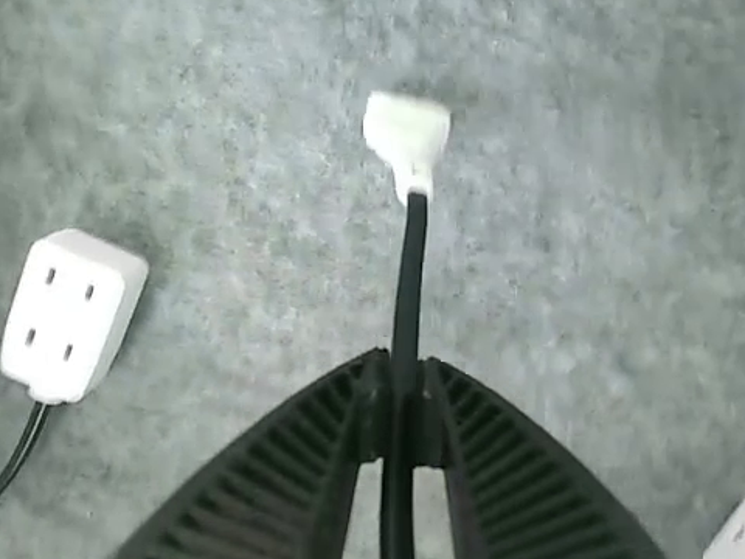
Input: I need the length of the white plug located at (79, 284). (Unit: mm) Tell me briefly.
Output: close to 55 mm
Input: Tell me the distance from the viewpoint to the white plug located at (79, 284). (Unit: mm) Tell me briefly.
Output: It's roughly 212 mm from the lens.
